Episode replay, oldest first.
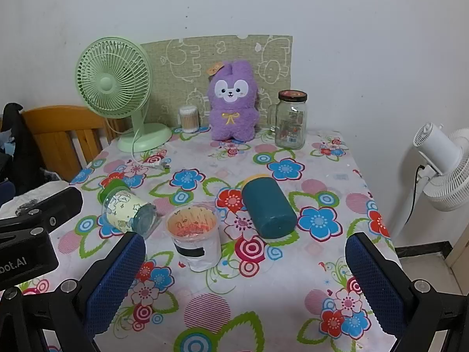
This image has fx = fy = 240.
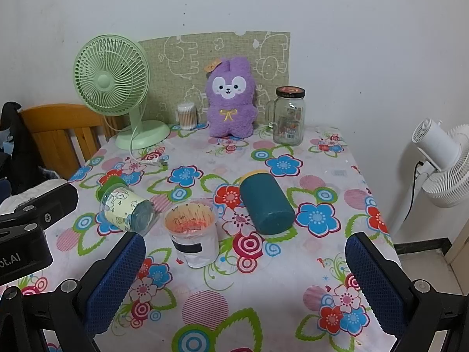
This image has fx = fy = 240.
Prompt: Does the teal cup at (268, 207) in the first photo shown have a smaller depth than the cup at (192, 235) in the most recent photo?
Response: nope

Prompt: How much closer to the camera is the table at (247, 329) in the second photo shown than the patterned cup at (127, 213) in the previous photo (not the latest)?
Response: 9.8 centimeters

